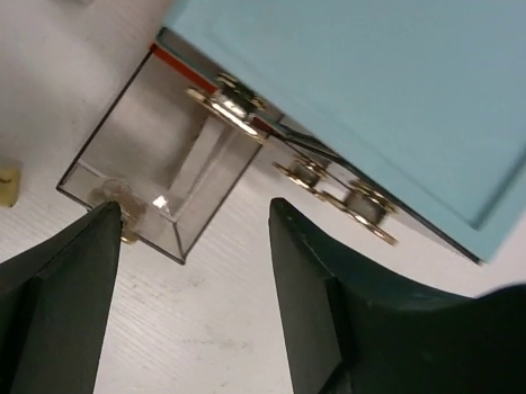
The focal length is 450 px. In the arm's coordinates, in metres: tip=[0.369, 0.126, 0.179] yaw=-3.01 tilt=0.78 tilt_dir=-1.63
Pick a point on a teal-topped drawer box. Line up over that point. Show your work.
Teal-topped drawer box: at (399, 25)
Where the gripper would land: (161, 156)
Offset right in the picture ~ 0.076 m
Offset up in the picture ~ 0.063 m
Picture right, in the arm's axes = (cos(yaw), sin(yaw)) = (cos(-3.01), sin(-3.01)) = (-0.991, -0.131)
Picture up, in the arm's axes = (-sin(yaw), cos(yaw)) = (0.131, -0.991)
Move = offset right * picture right + offset up * picture up = 0.076 * (-0.991, -0.131) + 0.063 * (0.131, -0.991) = (-0.067, -0.072) m
Target = tip + move = (0.369, 0.126) + (-0.067, -0.072) = (0.302, 0.054) m
Length of the move = sqrt((-0.067)**2 + (-0.072)**2) = 0.098 m
Lined up before moving (within 0.02 m)? 0.098 >= 0.02, so no
